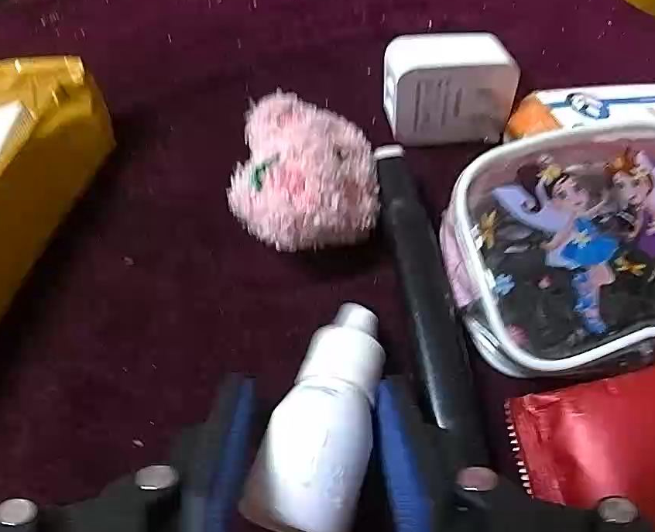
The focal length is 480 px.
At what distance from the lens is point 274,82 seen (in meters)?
0.224

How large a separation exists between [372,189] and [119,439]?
11.4 centimetres

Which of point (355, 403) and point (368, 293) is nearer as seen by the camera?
point (355, 403)

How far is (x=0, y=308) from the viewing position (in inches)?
6.16

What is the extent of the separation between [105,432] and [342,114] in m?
0.159

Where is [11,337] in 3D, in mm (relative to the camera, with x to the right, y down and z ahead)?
(-124, 28, 156)

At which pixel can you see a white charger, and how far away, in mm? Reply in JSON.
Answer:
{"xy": [451, 84], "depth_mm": 165}

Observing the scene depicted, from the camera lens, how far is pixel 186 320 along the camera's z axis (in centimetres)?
15.3

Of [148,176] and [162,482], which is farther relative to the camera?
[148,176]

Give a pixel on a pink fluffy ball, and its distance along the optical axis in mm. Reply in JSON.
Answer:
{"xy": [303, 190], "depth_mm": 141}

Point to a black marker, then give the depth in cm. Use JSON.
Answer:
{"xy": [423, 297], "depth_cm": 13.3}

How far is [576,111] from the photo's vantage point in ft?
0.544

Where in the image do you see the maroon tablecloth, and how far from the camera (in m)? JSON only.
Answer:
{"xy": [194, 8], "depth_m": 0.295}

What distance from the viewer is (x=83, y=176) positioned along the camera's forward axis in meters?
0.191

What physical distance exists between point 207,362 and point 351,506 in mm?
68

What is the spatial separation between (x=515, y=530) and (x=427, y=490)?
1.8cm

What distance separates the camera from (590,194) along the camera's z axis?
12.4 centimetres

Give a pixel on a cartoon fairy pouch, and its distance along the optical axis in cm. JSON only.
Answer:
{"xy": [588, 256], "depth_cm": 11.8}

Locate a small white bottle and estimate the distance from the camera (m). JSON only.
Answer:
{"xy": [321, 437], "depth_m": 0.100}

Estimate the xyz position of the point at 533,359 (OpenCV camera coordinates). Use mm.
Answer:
(51, 23, 109)

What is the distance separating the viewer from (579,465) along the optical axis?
9.9cm

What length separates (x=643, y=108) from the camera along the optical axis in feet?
0.545
